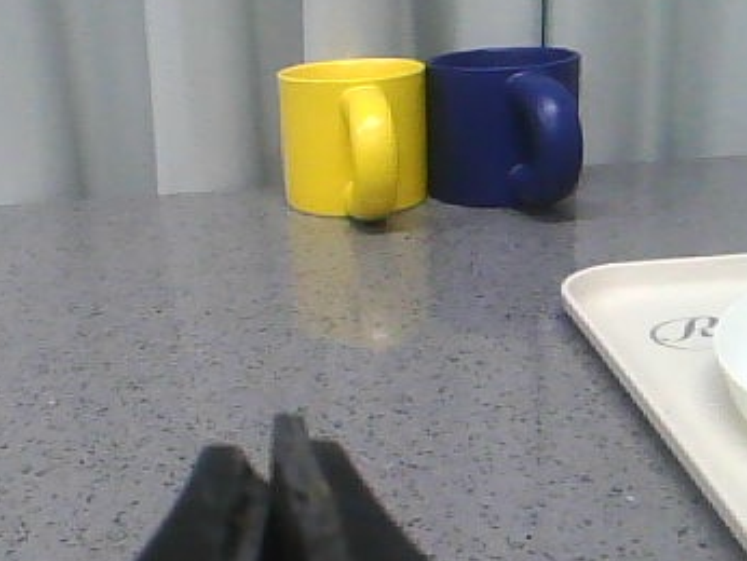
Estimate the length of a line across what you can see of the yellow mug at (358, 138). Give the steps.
Physical span ≈ 8.4 cm
Edge pixels: (282, 140), (425, 137)
Span in the image = √((425 − 282)² + (140 − 137)²) = 143 px
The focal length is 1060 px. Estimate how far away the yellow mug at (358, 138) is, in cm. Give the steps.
Distance from the camera = focal length × physical span ÷ span in the image = 1060 × 8.4 ÷ 143 = 62.3 cm
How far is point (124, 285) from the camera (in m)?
0.535
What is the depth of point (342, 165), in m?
0.605
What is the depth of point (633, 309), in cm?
44.8
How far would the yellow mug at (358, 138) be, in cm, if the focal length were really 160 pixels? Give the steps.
Distance from the camera = focal length × physical span ÷ span in the image = 160 × 8.4 ÷ 143 = 9.4 cm
